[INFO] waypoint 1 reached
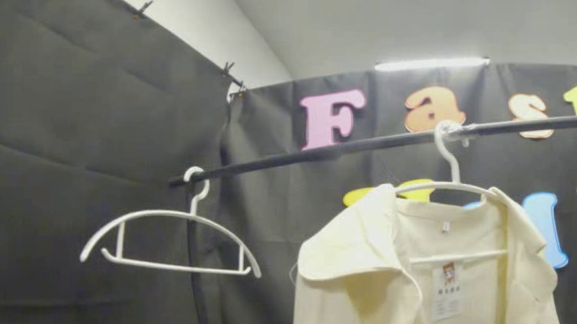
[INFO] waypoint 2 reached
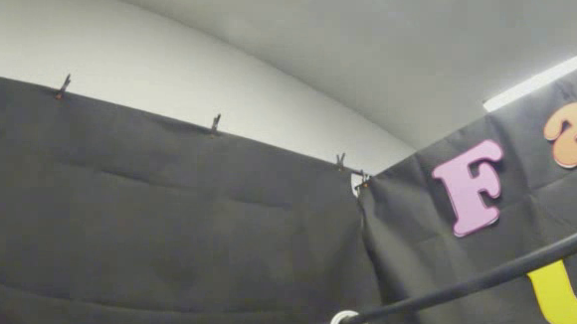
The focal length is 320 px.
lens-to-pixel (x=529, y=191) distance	0.76 m.
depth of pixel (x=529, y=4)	1.39 m.
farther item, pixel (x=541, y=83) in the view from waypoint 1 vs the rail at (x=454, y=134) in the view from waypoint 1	Pixel (x=541, y=83) in the view from waypoint 1.
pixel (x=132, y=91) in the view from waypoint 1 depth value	0.98 m.
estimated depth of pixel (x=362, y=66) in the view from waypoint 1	2.72 m.
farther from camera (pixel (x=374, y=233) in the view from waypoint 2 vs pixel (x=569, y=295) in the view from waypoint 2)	Pixel (x=374, y=233) in the view from waypoint 2.
